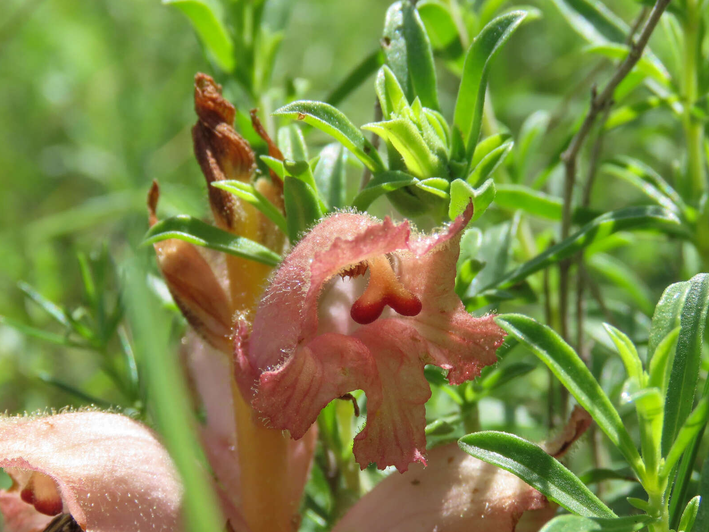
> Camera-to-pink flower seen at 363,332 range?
3.8 in
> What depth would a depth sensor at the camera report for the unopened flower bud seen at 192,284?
4.2 in
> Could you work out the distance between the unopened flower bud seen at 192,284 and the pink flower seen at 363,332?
0.7 in
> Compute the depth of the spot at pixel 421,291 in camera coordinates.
3.8 in
